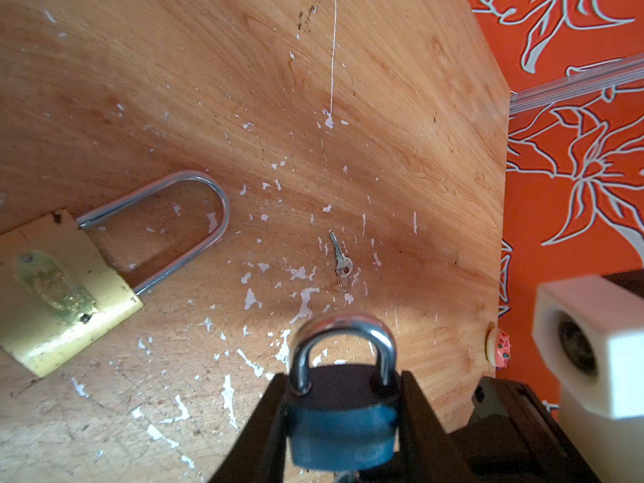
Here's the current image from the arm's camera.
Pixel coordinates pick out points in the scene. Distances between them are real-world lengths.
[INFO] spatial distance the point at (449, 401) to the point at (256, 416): 17.7 inches
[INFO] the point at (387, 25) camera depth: 12.0 inches
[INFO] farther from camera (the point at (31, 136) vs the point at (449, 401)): the point at (449, 401)
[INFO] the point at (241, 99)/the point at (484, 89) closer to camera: the point at (241, 99)
